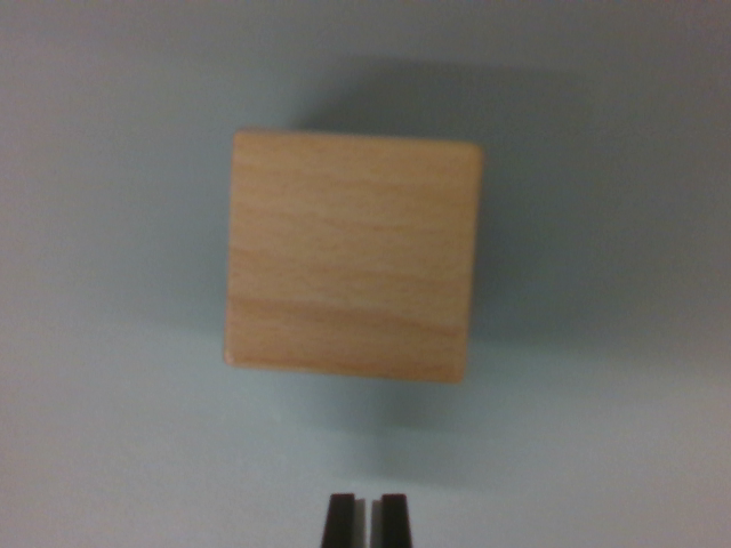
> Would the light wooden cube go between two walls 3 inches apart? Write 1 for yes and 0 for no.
1
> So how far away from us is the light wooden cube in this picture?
4.9 inches
